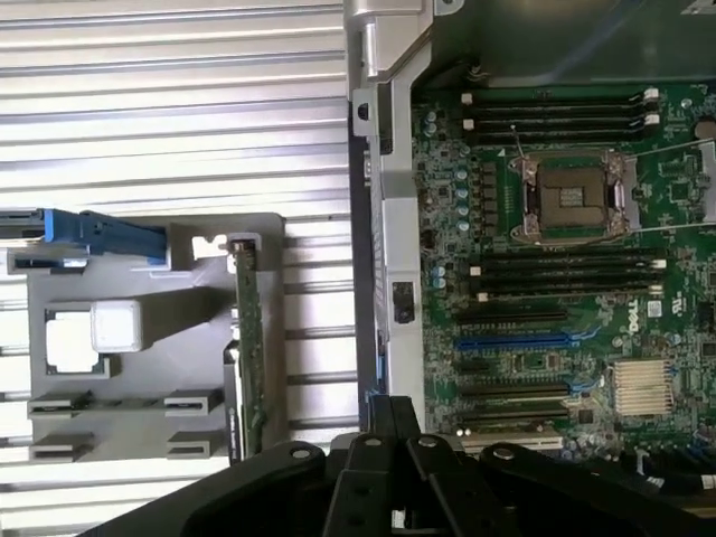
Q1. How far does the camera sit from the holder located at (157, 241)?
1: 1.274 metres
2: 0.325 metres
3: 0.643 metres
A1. 2: 0.325 metres

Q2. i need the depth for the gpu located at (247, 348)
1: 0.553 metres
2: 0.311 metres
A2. 2: 0.311 metres

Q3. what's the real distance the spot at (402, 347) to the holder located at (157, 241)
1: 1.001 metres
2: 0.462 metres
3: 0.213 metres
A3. 3: 0.213 metres

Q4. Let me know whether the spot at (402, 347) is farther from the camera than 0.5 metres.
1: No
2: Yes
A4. 1: No

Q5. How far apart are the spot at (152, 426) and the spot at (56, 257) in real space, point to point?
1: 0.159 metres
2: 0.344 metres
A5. 1: 0.159 metres

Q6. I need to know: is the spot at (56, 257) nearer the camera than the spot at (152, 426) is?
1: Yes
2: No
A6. 1: Yes

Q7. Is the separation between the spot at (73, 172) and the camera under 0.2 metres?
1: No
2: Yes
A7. 1: No

